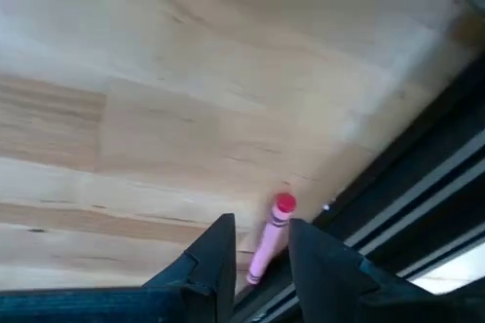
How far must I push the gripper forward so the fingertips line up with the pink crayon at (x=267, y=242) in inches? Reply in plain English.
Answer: The remaining forward travel before the fingers are even with the pink crayon at (x=267, y=242) is 1.6 inches.
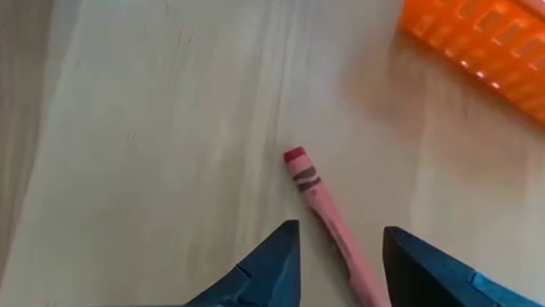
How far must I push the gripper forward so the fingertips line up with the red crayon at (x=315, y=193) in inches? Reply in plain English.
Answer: The remaining forward travel before the fingers are even with the red crayon at (x=315, y=193) is 1.1 inches.
